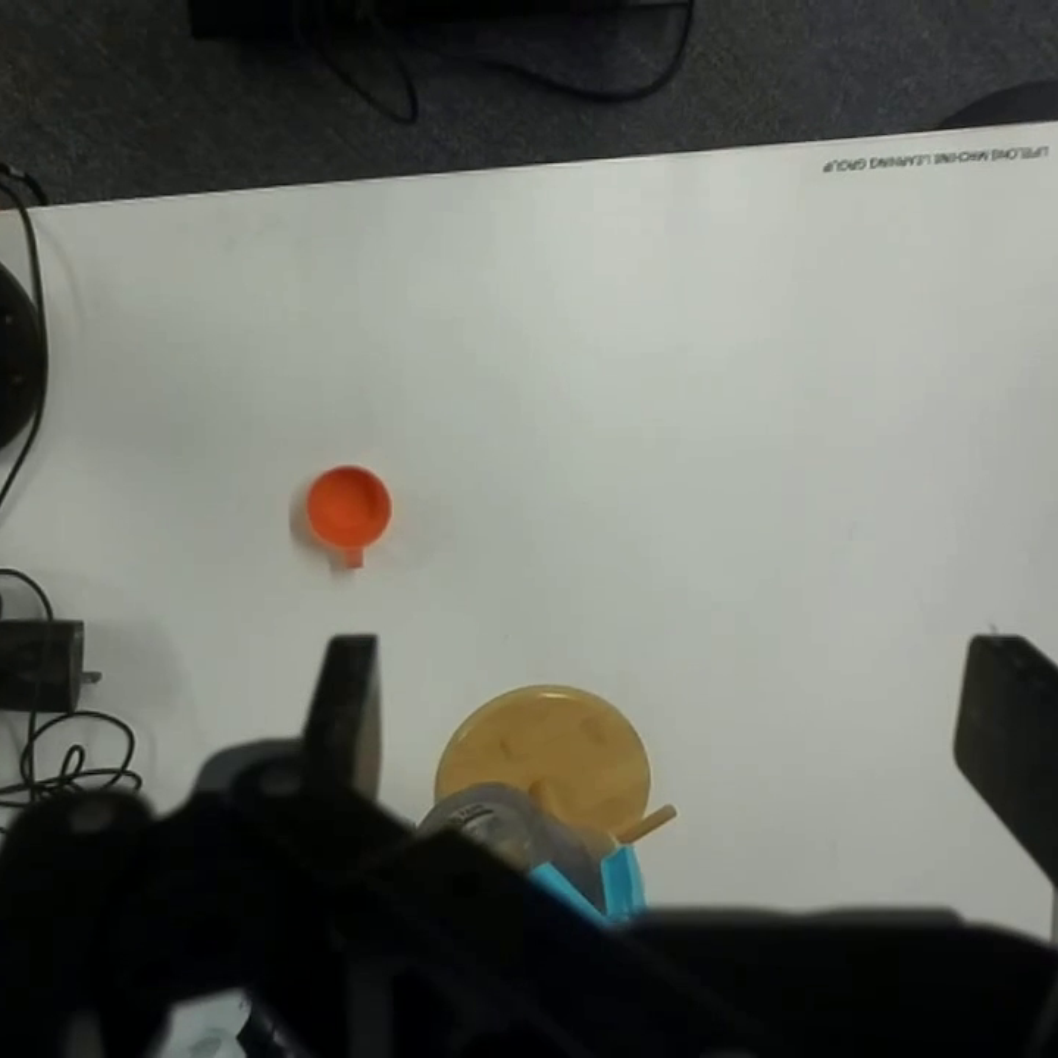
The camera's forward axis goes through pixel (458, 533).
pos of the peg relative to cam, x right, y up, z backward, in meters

(0.153, -0.227, -0.835)

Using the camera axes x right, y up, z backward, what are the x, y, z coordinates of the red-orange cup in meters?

(-0.074, 0.017, -0.750)

